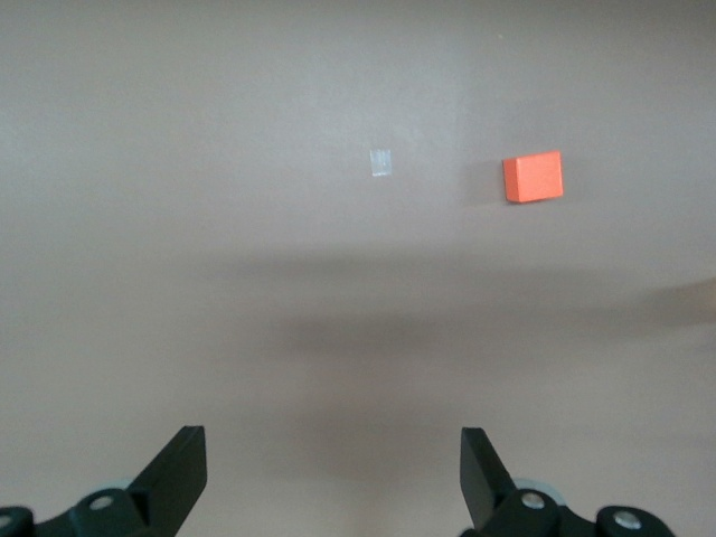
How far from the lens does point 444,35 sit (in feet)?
1.60

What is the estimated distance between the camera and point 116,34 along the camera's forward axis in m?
0.49

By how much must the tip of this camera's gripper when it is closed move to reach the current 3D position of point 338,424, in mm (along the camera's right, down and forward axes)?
(-21, 146, 431)

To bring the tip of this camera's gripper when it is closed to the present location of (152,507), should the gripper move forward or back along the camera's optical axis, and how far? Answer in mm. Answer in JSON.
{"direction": "back", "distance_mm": 51}

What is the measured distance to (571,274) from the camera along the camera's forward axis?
549mm

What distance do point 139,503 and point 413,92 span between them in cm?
49.0

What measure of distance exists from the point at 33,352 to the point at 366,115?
0.54 metres

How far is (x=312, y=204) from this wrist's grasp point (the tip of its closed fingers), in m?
0.40

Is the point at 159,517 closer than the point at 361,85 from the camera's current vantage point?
Yes

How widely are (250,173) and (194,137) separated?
0.256 feet

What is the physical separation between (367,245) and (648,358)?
40.4cm

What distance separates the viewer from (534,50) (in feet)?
1.62

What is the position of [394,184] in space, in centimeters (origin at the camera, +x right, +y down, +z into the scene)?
(4.0, -10.8, 52.5)

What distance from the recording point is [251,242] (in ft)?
1.78

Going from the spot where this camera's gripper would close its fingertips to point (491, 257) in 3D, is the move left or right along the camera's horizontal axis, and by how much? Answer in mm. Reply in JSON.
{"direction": "right", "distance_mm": 174}

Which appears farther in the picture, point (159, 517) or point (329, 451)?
point (329, 451)

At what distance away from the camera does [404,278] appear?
551 mm

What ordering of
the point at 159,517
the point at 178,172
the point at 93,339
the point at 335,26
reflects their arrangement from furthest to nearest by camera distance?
the point at 93,339 > the point at 178,172 > the point at 335,26 > the point at 159,517

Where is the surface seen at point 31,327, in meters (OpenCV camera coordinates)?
(-0.436, 0.071, 0.568)

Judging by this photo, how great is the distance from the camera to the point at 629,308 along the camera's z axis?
0.56 metres

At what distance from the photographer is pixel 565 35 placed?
48.9cm

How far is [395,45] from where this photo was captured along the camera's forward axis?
0.49m

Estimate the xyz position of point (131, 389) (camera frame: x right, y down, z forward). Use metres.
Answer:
(-0.313, 0.159, 0.586)

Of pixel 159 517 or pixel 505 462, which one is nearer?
pixel 159 517

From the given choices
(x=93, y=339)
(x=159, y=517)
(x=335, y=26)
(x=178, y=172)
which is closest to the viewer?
(x=159, y=517)

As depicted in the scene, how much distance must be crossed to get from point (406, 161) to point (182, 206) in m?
0.28

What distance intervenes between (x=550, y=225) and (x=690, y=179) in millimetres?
175
